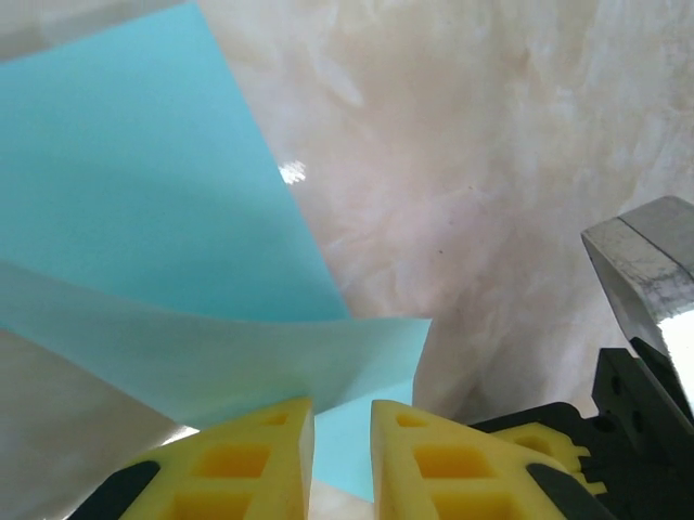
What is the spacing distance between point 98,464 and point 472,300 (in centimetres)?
12.4

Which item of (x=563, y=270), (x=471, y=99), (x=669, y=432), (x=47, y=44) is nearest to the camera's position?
(x=47, y=44)

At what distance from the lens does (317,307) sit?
0.116 meters

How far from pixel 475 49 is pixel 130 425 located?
0.148 meters

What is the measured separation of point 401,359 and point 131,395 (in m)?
0.080

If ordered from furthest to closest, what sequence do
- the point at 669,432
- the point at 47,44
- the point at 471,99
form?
1. the point at 471,99
2. the point at 669,432
3. the point at 47,44

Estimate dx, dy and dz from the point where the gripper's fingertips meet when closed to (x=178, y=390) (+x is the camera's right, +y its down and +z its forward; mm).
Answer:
(-37, -6, 1)

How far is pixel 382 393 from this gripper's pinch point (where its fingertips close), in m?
0.043

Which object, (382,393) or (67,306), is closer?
(67,306)

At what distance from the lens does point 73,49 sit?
77 mm

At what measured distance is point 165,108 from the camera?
0.286 ft

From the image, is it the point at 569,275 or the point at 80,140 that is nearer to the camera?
the point at 80,140

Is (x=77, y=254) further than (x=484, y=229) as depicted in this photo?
No

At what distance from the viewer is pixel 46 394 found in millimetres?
81

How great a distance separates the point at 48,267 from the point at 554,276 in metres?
0.188

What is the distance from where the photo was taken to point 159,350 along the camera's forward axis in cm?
9.2

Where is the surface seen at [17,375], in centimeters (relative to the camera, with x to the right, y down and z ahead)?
(-5.9, 2.1, 7.8)

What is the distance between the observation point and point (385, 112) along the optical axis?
122mm

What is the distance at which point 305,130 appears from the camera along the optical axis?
0.107 m

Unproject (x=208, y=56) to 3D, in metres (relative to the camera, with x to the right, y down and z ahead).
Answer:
(-0.028, -0.045, 0.091)

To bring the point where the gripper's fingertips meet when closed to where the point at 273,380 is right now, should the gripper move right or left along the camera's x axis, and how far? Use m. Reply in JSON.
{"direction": "left", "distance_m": 0.018}

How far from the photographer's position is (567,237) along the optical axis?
194 millimetres

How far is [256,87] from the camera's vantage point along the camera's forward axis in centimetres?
9.8

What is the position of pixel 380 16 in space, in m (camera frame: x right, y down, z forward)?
(0.011, -0.068, 0.117)

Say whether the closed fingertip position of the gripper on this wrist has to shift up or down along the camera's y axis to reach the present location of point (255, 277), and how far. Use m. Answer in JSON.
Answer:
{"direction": "up", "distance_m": 0.031}

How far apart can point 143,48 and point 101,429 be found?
0.078 m

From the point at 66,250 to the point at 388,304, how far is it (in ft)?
0.282
